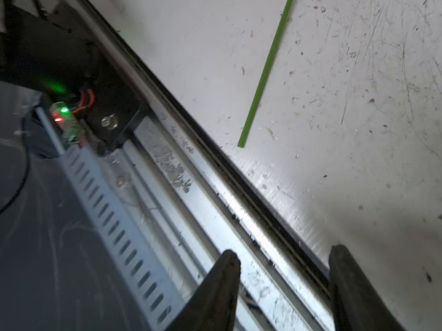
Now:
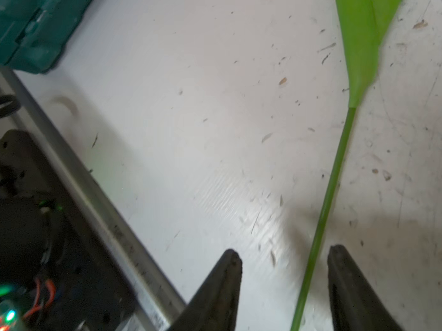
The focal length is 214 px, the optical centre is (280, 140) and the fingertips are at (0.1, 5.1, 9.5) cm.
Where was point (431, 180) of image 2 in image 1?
[351, 8]
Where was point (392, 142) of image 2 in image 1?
out of view
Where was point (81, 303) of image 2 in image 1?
[112, 104]
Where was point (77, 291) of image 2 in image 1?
[109, 96]
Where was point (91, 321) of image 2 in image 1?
[119, 113]
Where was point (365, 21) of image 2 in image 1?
out of view
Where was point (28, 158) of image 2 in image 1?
[75, 20]
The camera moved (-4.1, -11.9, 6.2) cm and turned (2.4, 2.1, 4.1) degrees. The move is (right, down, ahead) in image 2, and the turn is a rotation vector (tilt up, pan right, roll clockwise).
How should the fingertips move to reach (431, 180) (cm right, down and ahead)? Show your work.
Same point in image 1: (351, 8)
Lens distortion: small, but non-square pixels can throw off triangulation
Depth by eye ≈ 12.1 cm
Right of the camera ≈ 8.5 cm
Down from the camera ≈ 2.1 cm
From the fingertips = (right, down, depth) - fingertips = (8.5, 2.1, 12.1) - (0.1, 5.1, 9.5) = (8.4, -3.0, 2.6) cm
Is that point where the fingertips would close? no
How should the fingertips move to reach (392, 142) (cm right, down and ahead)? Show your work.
Same point in image 1: out of view, so can't triangulate
Depth by eye ≈ 12.9 cm
Right of the camera = (x - centre x) · depth / focal length = (392 - 280) · 12.9 / 214 = 6.8 cm
Down from the camera = (y - centre y) · depth / focal length = (142 - 140) · 12.9 / 214 = 0.1 cm
From the fingertips = (right, down, depth) - fingertips = (6.8, 0.1, 12.9) - (0.1, 5.1, 9.5) = (6.7, -5.0, 3.4) cm
Is that point where the fingertips would close? no
